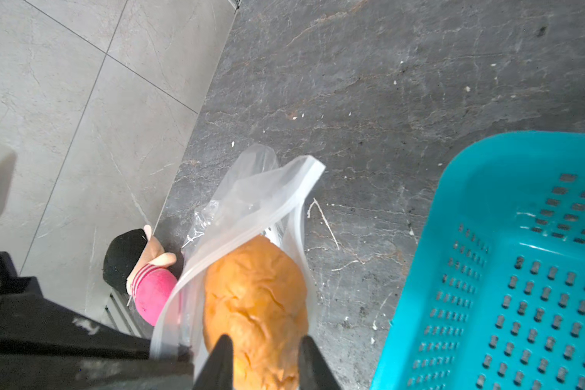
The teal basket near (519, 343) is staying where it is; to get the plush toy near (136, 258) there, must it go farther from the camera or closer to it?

closer

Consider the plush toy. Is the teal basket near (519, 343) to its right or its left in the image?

right

